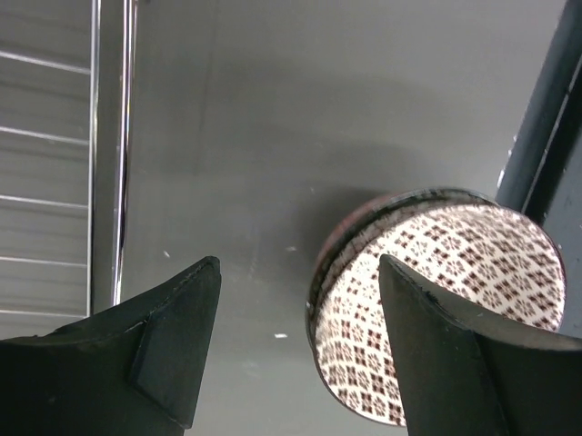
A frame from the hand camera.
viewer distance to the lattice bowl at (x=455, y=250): 0.195 m
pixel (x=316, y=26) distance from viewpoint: 0.175 m
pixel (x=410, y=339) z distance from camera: 0.106 m
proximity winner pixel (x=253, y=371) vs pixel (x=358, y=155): pixel (x=358, y=155)
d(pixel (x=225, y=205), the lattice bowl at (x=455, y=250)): 0.129 m
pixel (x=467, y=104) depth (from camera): 0.199 m
